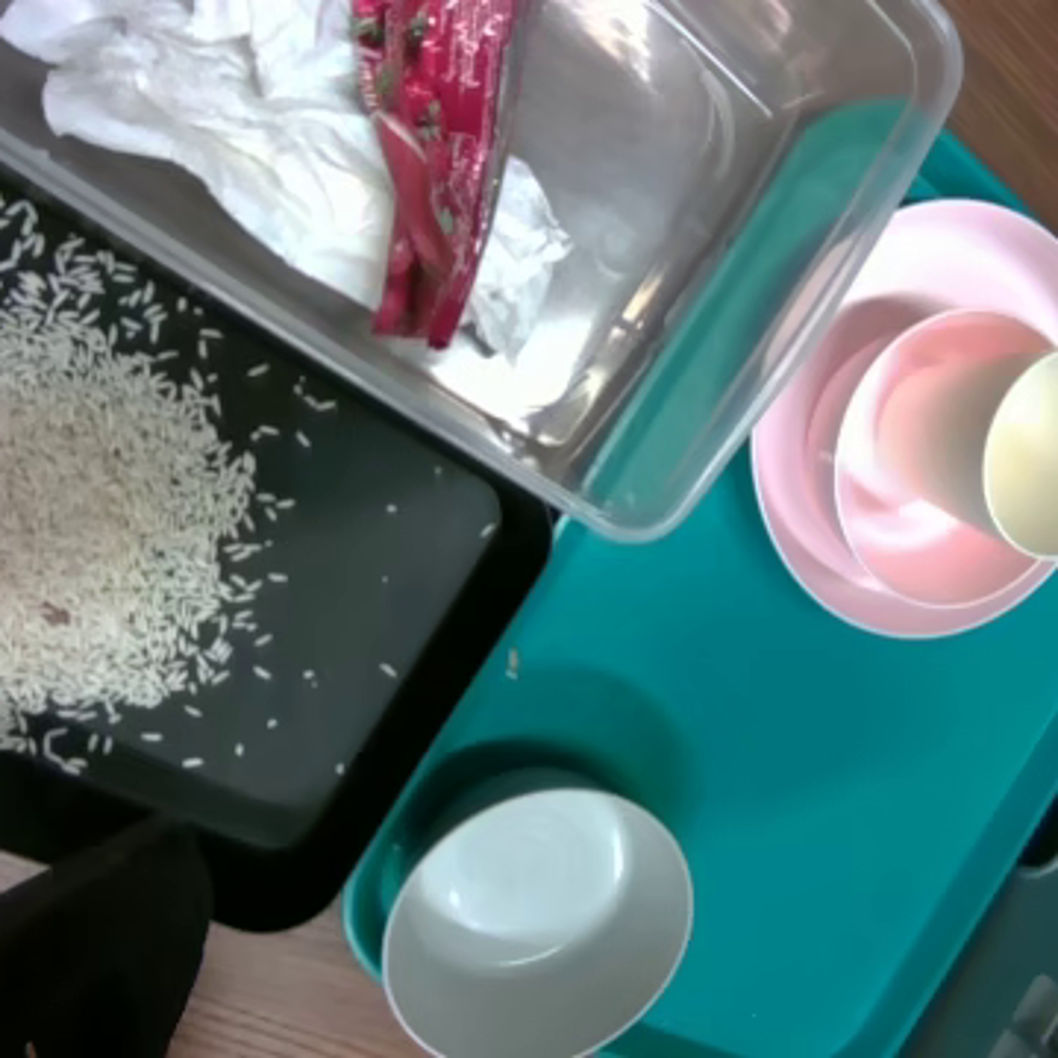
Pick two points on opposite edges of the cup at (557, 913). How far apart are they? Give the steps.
True size ~ 11.6 cm
Opposite edges: (392, 913), (692, 913)
Size in the image = 692 - 392 = 300 px
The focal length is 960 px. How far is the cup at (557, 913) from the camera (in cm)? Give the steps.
Depth = focal length * true size / size in the image = 960 * 11.6 / 300 = 37.1 cm
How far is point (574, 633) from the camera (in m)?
0.39
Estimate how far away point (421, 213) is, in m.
0.28
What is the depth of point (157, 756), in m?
0.34
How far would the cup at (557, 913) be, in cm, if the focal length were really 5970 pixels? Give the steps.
Depth = focal length * true size / size in the image = 5970 * 11.6 / 300 = 230.8 cm
